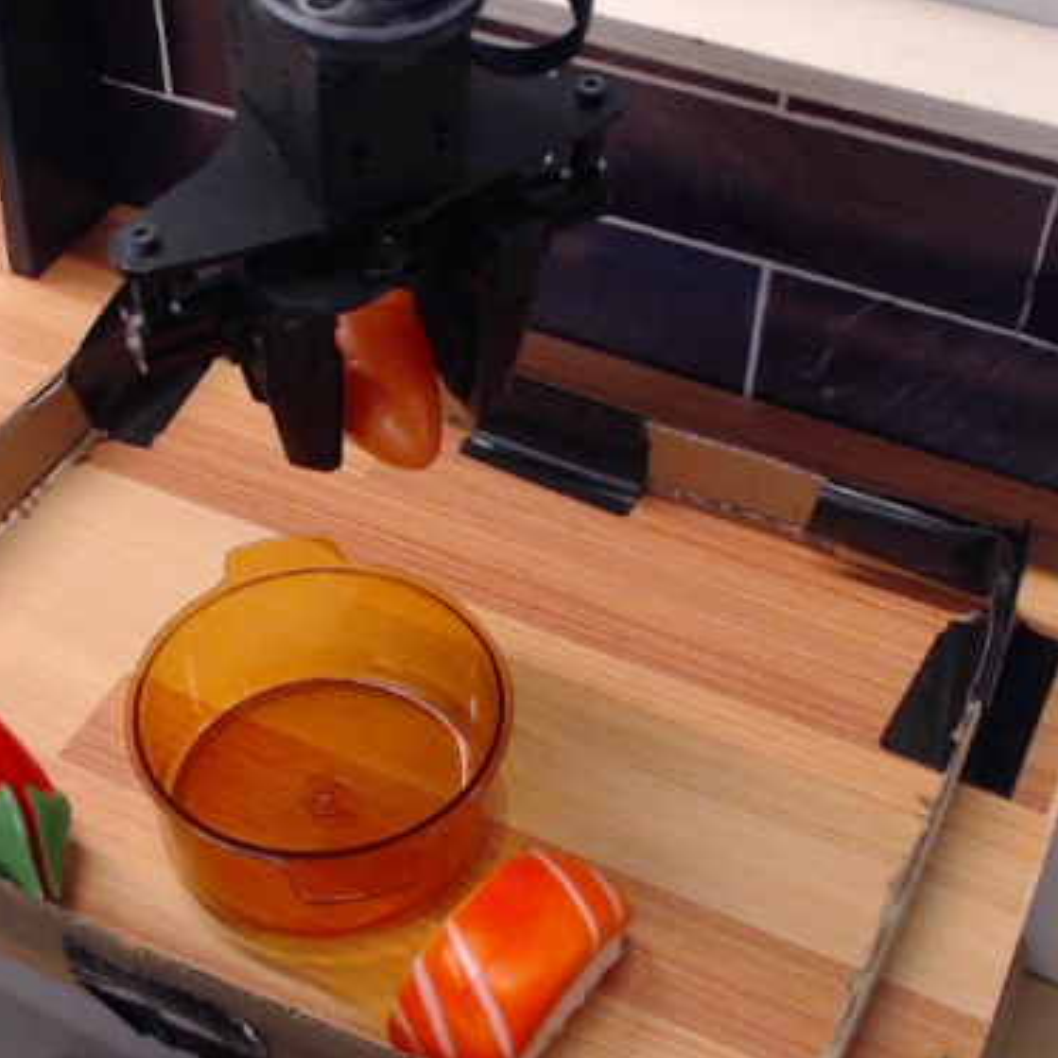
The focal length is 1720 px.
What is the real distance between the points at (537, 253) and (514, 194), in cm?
1.2
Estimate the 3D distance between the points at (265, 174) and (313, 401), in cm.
4.6
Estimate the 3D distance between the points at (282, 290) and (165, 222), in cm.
2.5
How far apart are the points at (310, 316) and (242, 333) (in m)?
0.014
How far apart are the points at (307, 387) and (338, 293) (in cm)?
1.9
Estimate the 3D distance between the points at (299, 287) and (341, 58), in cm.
5.5
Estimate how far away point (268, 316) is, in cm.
31.8
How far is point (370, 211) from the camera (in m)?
0.312
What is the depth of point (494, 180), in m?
0.335
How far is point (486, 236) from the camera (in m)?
0.336
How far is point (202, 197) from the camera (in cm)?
31.5
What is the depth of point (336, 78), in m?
0.285
